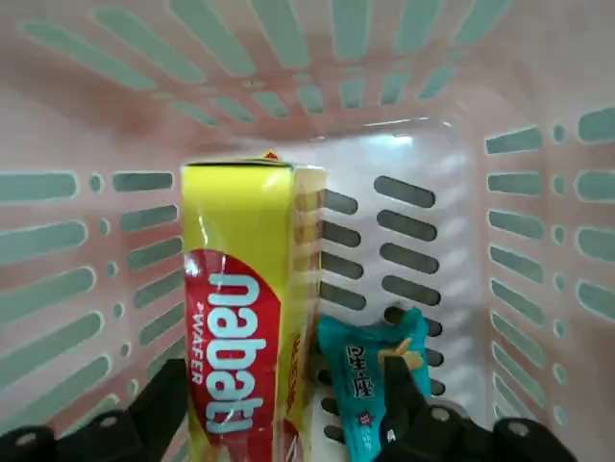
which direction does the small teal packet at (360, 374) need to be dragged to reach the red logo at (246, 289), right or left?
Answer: left
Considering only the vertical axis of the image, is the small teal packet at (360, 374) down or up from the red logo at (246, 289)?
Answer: down
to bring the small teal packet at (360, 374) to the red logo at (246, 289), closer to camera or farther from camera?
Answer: closer
